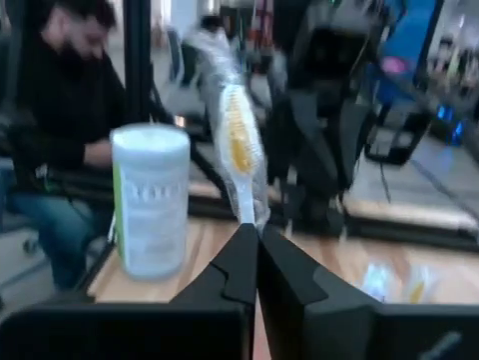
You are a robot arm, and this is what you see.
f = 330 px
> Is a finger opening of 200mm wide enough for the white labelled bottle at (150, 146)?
Yes
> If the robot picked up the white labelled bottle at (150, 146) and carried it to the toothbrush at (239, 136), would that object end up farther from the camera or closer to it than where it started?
Closer
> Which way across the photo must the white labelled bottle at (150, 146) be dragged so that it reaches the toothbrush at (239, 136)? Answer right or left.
Right
